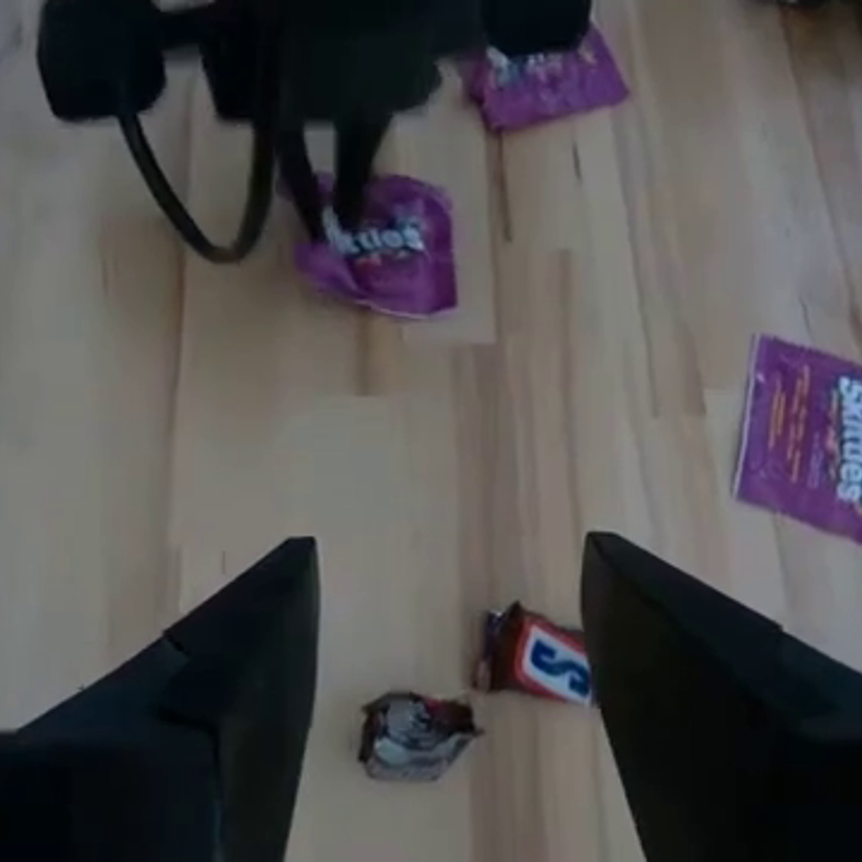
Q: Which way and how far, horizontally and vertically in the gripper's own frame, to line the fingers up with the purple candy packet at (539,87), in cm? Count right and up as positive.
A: 7.7, 8.2
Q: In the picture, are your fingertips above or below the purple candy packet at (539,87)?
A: below
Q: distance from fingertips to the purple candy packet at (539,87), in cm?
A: 34.1
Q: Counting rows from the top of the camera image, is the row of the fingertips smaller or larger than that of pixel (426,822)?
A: smaller
